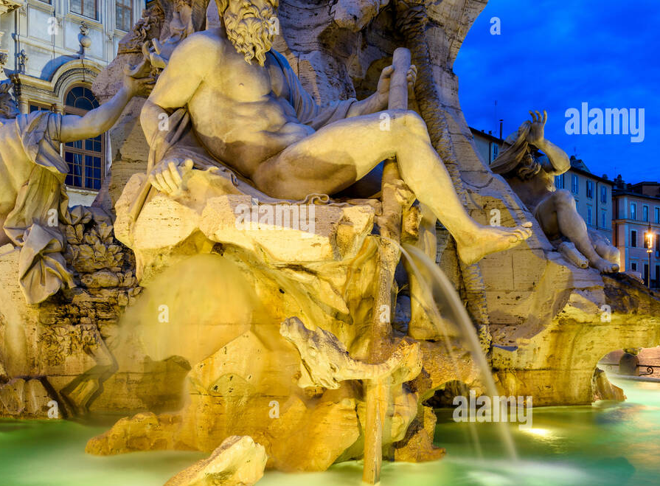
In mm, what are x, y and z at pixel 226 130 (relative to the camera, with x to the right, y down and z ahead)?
(-653, -712, 4559)

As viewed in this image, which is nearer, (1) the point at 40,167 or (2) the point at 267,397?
(2) the point at 267,397

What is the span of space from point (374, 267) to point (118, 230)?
1.64 m

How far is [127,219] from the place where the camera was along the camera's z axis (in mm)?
4424

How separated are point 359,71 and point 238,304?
3281 millimetres

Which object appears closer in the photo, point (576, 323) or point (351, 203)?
point (351, 203)

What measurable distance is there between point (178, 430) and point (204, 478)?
1.23m

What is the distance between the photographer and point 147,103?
4.59 meters

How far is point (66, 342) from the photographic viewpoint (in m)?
5.94

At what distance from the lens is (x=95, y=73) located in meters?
23.8

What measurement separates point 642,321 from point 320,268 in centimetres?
421

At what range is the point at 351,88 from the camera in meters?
7.06

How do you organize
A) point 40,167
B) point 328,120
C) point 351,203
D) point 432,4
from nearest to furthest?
point 351,203
point 328,120
point 40,167
point 432,4

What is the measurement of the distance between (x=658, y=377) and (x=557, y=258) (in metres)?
4.63

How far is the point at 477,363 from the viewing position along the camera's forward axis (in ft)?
16.0

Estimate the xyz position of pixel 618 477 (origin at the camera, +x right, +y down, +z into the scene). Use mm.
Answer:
(1723, 1408, 4481)

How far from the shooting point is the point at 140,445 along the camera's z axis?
472cm

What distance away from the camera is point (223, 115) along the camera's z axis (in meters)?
4.54

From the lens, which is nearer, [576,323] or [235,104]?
[235,104]

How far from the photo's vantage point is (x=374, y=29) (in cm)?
787

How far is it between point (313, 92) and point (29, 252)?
109 inches

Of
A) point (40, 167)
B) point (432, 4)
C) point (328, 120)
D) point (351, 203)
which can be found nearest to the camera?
point (351, 203)

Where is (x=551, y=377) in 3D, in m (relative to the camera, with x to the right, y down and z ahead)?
(2.13, 1.30, 7.20)
